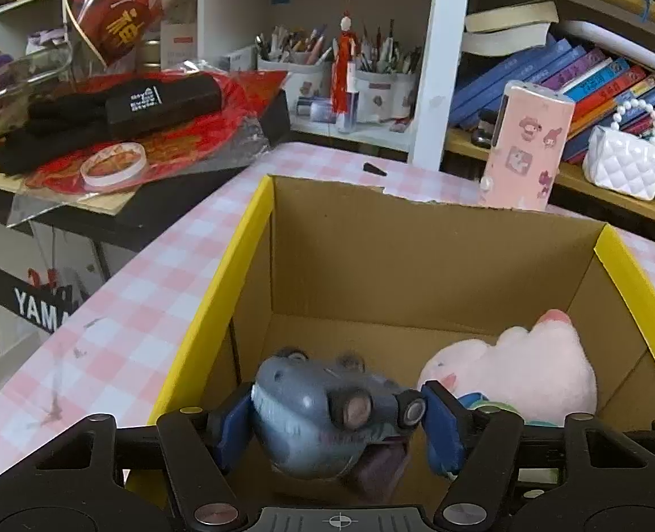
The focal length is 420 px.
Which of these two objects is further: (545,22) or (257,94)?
(257,94)

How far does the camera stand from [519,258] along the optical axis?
26.8 centimetres

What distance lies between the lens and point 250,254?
8.64 inches

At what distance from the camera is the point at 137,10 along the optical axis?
0.539 meters

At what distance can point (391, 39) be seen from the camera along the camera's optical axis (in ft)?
2.251

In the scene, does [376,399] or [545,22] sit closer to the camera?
[376,399]

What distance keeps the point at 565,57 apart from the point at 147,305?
0.613 meters

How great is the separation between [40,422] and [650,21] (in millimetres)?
798

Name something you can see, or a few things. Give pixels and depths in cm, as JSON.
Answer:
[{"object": "grey-blue toy car", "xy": [316, 418], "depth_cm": 11.2}, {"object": "yellow cardboard box", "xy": [249, 249], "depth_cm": 21.6}, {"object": "pink sticker-covered case", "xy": [527, 146], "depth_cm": 40.5}, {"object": "white purse", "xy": [624, 163], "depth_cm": 47.2}, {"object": "cluttered side table", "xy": [141, 123], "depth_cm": 49.1}]

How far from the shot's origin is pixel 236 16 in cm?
68.7

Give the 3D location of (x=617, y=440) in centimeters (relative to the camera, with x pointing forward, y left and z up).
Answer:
(7.1, -6.4, -3.8)

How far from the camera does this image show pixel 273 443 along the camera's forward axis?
114 millimetres

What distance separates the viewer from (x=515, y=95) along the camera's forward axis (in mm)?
389

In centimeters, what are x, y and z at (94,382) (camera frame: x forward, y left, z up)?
(25.7, 16.4, -7.9)

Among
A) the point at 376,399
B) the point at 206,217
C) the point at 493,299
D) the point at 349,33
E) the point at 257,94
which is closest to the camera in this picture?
the point at 376,399

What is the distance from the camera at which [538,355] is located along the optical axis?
0.208 m

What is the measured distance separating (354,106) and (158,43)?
1.503 ft

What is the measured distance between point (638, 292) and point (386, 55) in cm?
63.4
